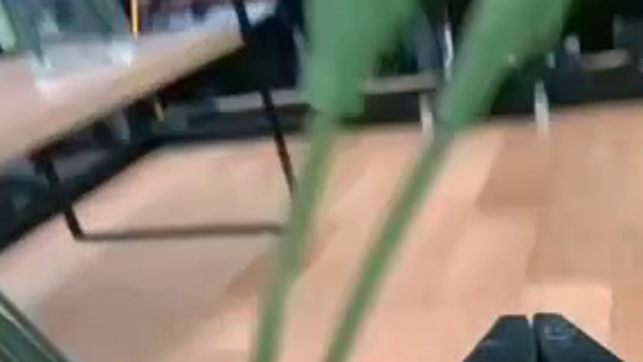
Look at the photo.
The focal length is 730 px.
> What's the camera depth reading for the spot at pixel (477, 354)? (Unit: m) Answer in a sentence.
The photo places the spot at pixel (477, 354) at a depth of 0.088 metres.
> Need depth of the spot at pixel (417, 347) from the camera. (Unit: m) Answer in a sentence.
From where the picture was taken, the spot at pixel (417, 347) is about 0.354 metres away.
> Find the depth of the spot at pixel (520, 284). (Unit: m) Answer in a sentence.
From where the picture was taken, the spot at pixel (520, 284) is about 0.384 metres away.
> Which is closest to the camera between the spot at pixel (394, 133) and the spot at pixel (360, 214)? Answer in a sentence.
Depth-wise, of the spot at pixel (394, 133) and the spot at pixel (360, 214), the nearer is the spot at pixel (360, 214).
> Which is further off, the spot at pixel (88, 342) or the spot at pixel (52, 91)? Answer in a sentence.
For the spot at pixel (88, 342) versus the spot at pixel (52, 91), the deeper object is the spot at pixel (88, 342).
